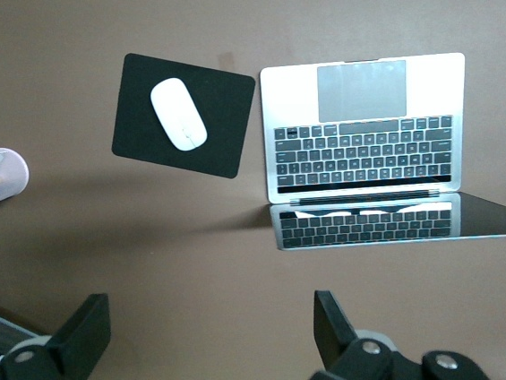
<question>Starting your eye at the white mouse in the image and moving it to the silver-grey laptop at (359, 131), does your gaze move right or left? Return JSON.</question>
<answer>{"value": "right"}</answer>
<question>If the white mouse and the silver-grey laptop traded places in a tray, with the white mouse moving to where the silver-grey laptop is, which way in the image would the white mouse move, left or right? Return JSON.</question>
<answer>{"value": "right"}</answer>
